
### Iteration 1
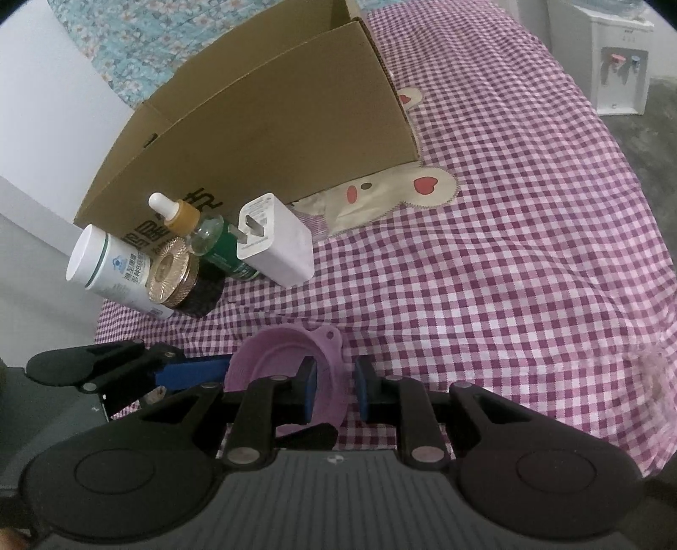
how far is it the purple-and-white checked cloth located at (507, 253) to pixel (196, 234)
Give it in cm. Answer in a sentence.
Measured point to point, the purple-and-white checked cloth located at (507, 253) and pixel (196, 234) are 18.4 centimeters apart.
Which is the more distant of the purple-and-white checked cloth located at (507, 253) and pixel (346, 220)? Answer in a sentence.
Of the purple-and-white checked cloth located at (507, 253) and pixel (346, 220), the one farther from the camera is pixel (346, 220).
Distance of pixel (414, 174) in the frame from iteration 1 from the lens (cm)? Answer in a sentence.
The depth of pixel (414, 174) in the frame from iteration 1 is 20.1 centimeters.

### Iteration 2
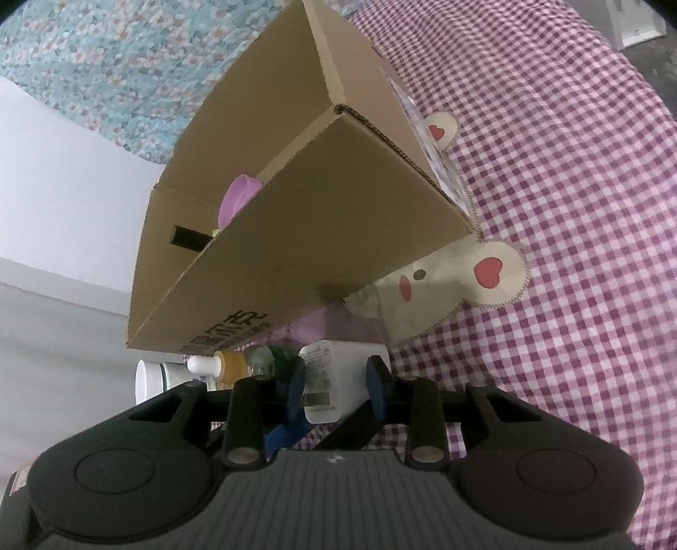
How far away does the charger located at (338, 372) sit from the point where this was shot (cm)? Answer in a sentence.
The charger located at (338, 372) has a depth from the camera of 13.2 centimeters.

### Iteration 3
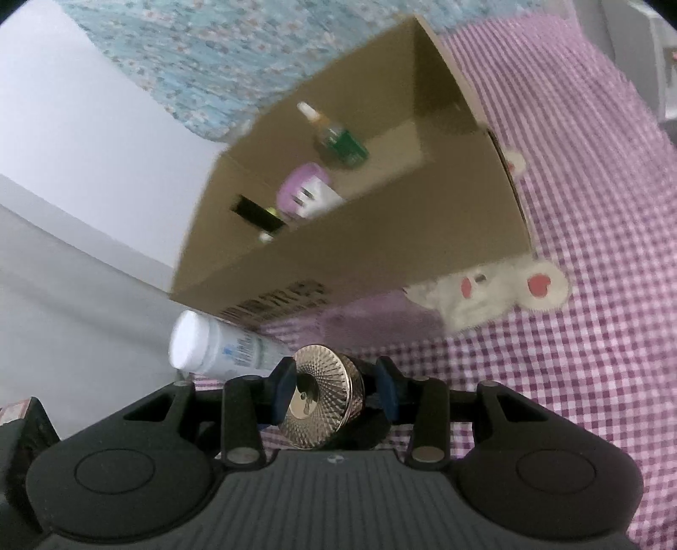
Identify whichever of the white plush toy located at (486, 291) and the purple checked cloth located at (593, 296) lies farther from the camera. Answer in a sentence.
Comparing the white plush toy located at (486, 291) with the purple checked cloth located at (593, 296), the object at greater depth is the white plush toy.
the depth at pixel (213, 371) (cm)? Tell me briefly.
The camera is separated from pixel (213, 371) by 24.2 centimeters.
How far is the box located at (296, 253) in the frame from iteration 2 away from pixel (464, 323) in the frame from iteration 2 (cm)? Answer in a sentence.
A string stretched from the box located at (296, 253) in the frame from iteration 2 to pixel (464, 323) in the frame from iteration 2 would measure 9.5 centimeters.
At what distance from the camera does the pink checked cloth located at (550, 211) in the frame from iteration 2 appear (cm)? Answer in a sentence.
Measured from the camera, the pink checked cloth located at (550, 211) in the frame from iteration 2 is 13.3 centimeters away.
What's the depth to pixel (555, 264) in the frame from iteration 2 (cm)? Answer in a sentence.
In camera coordinates, pixel (555, 264) in the frame from iteration 2 has a depth of 12.8 centimeters.
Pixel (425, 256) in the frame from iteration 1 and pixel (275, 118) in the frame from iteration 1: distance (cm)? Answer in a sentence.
From pixel (425, 256) in the frame from iteration 1 to pixel (275, 118) in the frame from iteration 1 it is 12.1 centimeters.
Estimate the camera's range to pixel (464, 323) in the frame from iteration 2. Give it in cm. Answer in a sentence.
From where the picture was taken, pixel (464, 323) in the frame from iteration 2 is about 15.8 centimeters away.
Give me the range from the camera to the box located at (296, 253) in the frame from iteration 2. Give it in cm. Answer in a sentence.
The scene depth at the box located at (296, 253) in the frame from iteration 2 is 15.7 centimeters.
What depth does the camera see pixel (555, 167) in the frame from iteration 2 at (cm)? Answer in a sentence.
Pixel (555, 167) in the frame from iteration 2 appears at a camera distance of 13.2 centimeters.
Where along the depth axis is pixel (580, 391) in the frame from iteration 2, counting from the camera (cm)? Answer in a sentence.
Measured from the camera, pixel (580, 391) in the frame from iteration 2 is 10.6 centimeters away.
